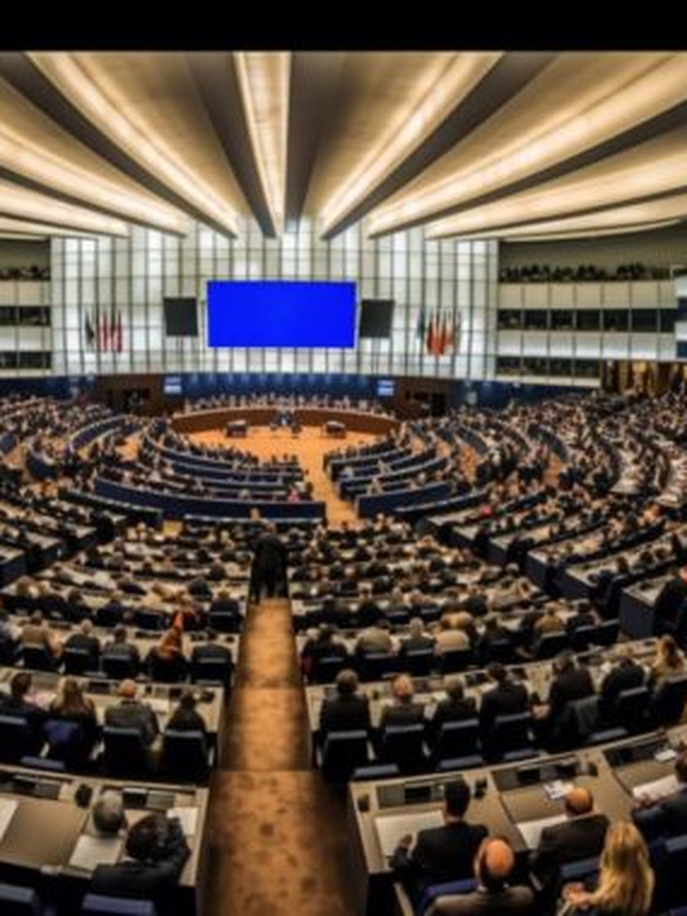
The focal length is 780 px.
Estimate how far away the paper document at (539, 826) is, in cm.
542.4
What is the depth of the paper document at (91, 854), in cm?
523.4
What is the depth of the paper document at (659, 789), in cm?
580.5
